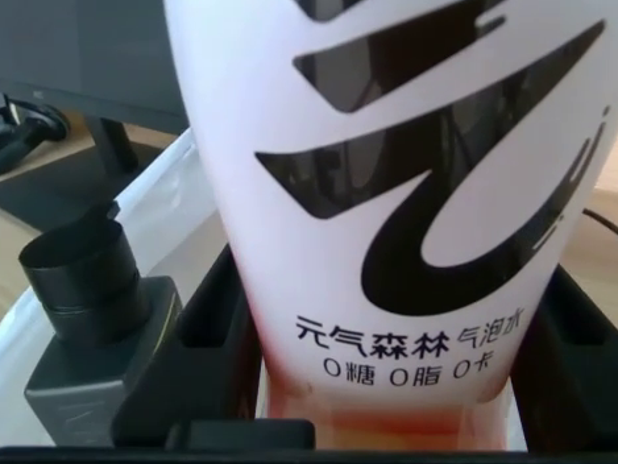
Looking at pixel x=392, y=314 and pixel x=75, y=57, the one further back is pixel x=75, y=57.
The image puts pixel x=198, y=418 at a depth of 3 in.
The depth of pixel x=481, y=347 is 3 in.
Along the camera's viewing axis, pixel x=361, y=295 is 3 in out.
